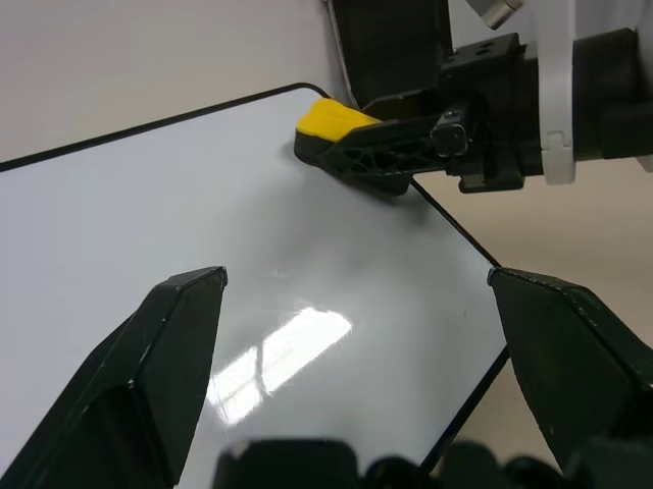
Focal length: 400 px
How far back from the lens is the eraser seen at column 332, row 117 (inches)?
The camera is 7.9 in from the eraser seen at column 332, row 117.
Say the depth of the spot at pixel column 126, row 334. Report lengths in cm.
Its depth is about 6.6 cm.
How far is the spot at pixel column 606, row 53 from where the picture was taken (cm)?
13.5 cm, roughly.
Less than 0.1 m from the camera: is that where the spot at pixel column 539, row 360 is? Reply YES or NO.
YES
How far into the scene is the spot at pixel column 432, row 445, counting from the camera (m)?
About 0.150 m.
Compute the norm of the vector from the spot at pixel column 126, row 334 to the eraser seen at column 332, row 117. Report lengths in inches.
Straight line: 6.2 in.
